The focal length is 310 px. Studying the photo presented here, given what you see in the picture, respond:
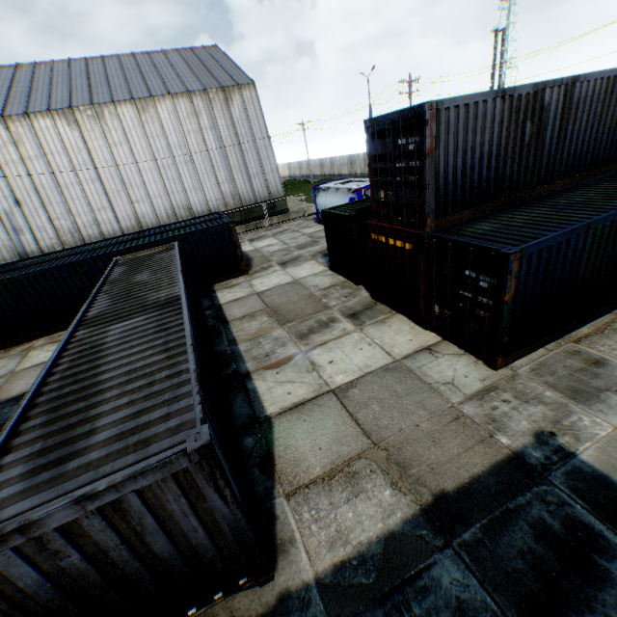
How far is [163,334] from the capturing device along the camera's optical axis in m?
6.00

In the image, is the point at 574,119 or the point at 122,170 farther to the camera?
the point at 122,170

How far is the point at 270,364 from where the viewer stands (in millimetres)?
9398

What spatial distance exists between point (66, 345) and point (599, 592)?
368 inches

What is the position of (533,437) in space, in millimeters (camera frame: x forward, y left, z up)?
(5848, -4267, -2440)

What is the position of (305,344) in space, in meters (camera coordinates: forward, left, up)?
(10.03, 0.11, -1.18)

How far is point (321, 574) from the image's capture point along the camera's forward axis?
4574 mm

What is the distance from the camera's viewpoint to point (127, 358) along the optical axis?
5.46m

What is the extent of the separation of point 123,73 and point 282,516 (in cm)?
3691

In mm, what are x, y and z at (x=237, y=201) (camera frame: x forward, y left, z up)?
(28094, 6453, 9701)

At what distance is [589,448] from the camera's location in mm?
5473

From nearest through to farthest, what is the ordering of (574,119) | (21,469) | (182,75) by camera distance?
(21,469), (574,119), (182,75)

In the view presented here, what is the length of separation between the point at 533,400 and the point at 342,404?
4.08m

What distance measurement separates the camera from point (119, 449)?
3561 mm

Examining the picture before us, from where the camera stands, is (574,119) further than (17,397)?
No

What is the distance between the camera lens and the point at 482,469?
548 centimetres

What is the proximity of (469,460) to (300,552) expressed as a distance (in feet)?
11.1

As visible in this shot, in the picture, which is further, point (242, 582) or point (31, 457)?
point (242, 582)

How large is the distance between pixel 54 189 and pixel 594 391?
32.4 meters

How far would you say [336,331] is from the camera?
10406mm

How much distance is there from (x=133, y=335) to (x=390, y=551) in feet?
19.5

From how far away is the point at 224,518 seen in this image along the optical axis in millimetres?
3770

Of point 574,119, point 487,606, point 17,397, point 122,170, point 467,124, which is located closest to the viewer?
point 487,606
